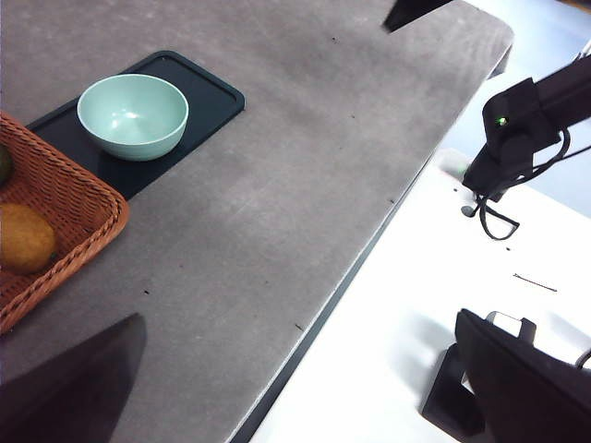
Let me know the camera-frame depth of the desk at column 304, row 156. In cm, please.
56.9
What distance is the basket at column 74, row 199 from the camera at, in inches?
17.0
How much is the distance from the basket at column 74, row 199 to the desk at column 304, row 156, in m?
0.281
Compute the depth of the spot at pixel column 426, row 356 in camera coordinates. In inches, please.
17.2
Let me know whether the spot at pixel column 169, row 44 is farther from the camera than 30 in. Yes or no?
no
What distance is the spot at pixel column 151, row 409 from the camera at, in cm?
36.6
